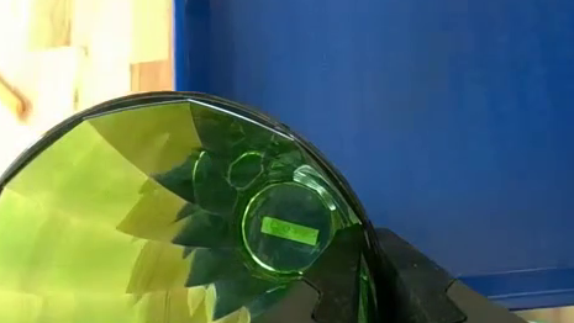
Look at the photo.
Checking: how far is pixel (172,69) from my camera right now, in cm? Leave out the unit.
31.4
How far is pixel (506,132) beyond pixel (447,289) as seen from the camera, in cm? Leave out the unit.
20.0
need distance pixel (172,69) to pixel (567,174)
Answer in cm. Leave out the unit.
29.5
Give me the direct distance from pixel (77,43) to pixel (426,10). Answer in cm. Leave out the unit.
26.7
If you measured from the camera, would pixel (77,43) or pixel (567,174) be closer?
pixel (567,174)
What's the straight distance from pixel (506,132) over to pixel (447,289), in cm? Leave out the unit.
24.1
please estimate depth for pixel (426,10)
Answer in cm. Leave out the unit.
29.3
Please tell me the depth of pixel (127,89) as seen from the camera. Answer in cm. Leave out the unit.
31.5
